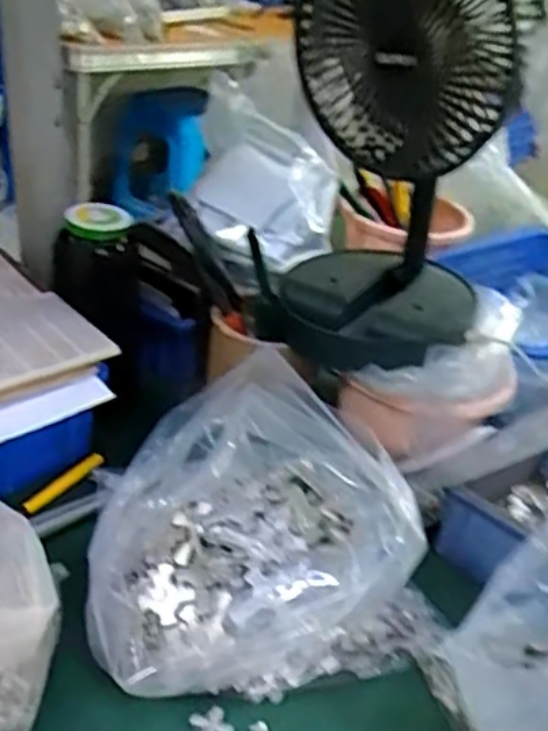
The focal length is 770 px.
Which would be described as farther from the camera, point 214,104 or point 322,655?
point 214,104

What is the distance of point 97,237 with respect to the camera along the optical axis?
0.590 m

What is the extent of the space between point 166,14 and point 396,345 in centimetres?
179.4

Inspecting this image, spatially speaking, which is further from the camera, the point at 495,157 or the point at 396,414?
the point at 495,157

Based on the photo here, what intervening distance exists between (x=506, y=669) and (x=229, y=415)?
23.8 centimetres

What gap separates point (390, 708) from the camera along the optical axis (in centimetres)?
45.2

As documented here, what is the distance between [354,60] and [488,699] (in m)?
0.442

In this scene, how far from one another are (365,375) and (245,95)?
1.091 feet

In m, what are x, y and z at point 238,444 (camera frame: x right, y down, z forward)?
(-0.024, 0.054, 0.504)

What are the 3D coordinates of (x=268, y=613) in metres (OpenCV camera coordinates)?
(-0.003, 0.140, 0.415)

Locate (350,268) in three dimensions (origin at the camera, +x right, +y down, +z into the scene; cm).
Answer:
(6.3, -7.7, 68.3)

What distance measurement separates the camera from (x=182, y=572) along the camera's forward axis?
0.450 meters

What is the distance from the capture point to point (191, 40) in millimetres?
2223

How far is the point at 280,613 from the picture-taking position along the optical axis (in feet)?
1.343

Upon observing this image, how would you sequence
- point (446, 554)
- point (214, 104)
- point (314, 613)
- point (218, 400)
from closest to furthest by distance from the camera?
point (314, 613) → point (218, 400) → point (446, 554) → point (214, 104)

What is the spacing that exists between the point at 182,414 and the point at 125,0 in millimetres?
1778

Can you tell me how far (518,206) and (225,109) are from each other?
465 millimetres

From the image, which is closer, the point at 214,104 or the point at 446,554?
the point at 446,554

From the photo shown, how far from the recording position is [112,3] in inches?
77.07

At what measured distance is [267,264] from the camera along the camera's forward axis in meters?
0.714

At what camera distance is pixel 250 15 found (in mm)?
2374

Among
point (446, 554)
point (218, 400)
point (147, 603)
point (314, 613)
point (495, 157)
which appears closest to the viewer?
point (314, 613)

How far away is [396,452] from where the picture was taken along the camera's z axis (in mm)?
619
